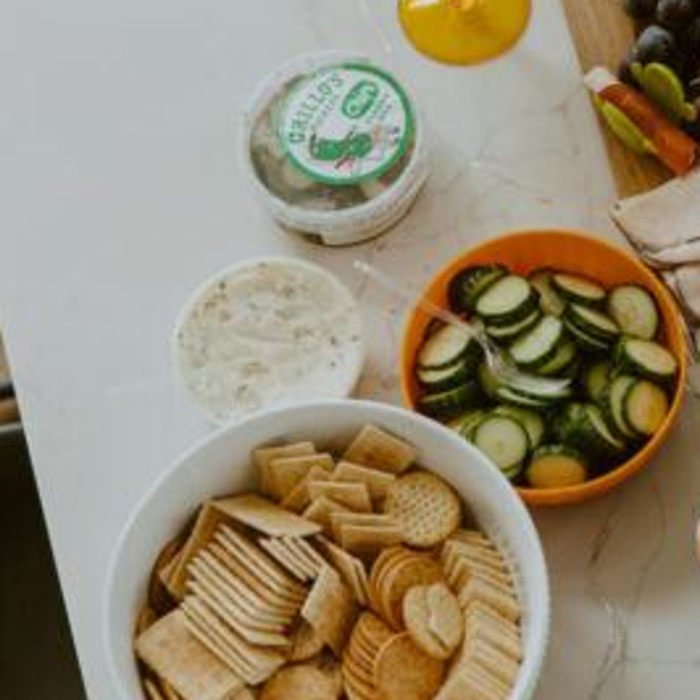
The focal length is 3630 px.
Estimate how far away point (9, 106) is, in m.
2.295
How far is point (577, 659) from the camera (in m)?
2.147
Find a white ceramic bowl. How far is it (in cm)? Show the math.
Location: (238, 475)
Edges: (103, 588), (551, 598)
Apparent span = sqrt((551 - 103)**2 + (598 - 588)**2) = 448 px
Real span ~ 25.8 cm
Distance = focal length * real span / apparent span = 3630 * 25.8 / 448 = 209.0 cm
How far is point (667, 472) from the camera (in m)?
2.190
